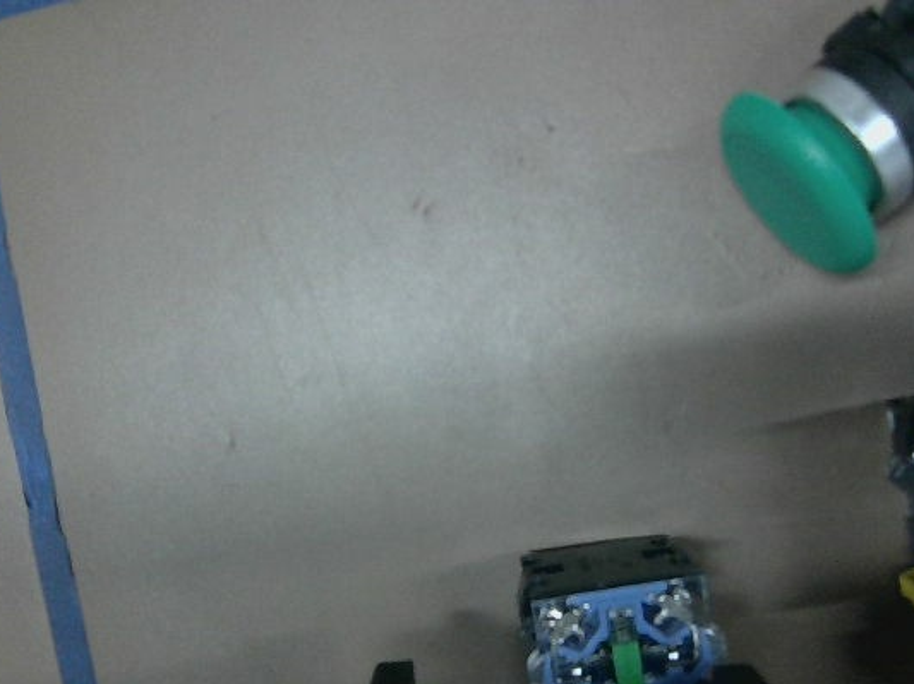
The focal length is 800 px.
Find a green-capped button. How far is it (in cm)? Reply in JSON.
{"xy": [798, 167], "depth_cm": 13.0}
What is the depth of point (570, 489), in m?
0.178
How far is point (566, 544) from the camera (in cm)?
18.0
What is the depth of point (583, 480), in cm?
17.7
